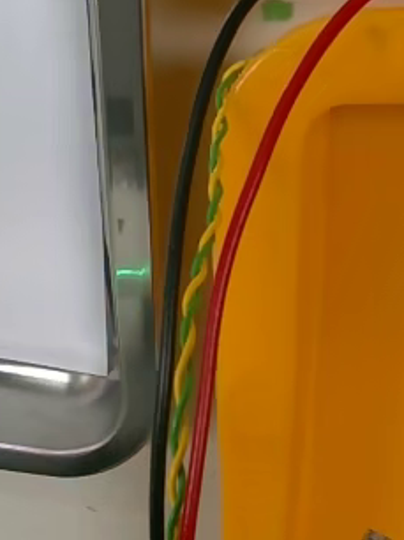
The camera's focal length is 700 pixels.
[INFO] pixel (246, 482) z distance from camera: 16.0 cm.
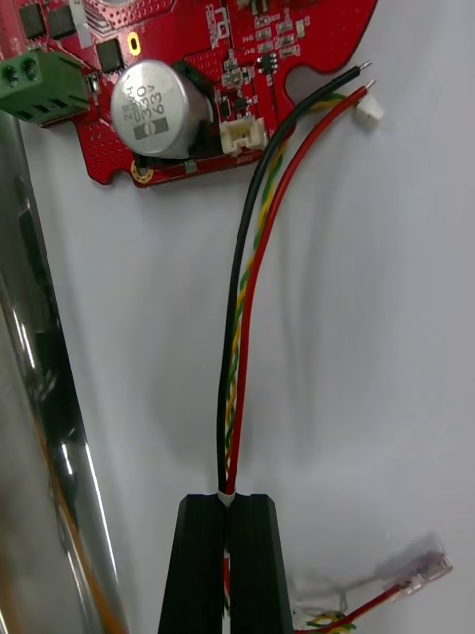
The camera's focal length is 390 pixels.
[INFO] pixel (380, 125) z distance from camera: 8.9 cm.
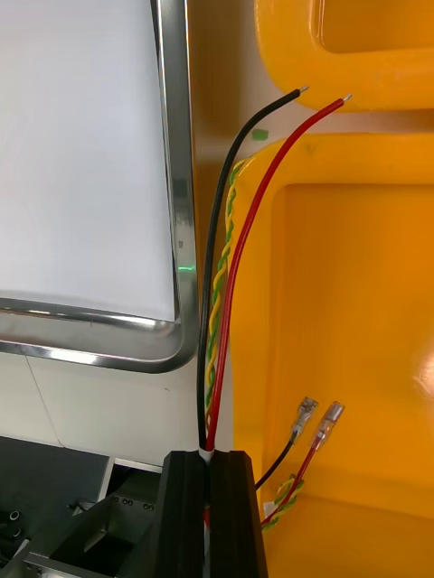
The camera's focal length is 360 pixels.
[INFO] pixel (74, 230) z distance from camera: 22.3 cm.
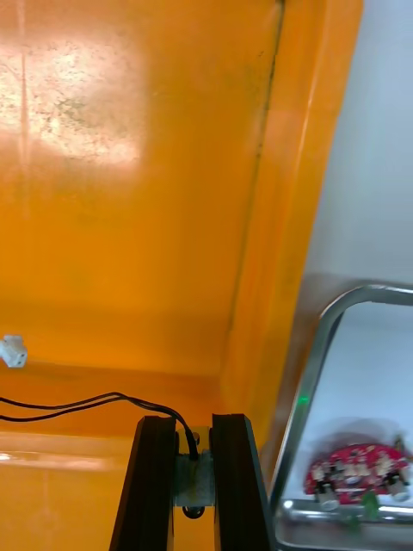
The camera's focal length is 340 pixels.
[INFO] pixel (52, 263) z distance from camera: 24.1 cm.
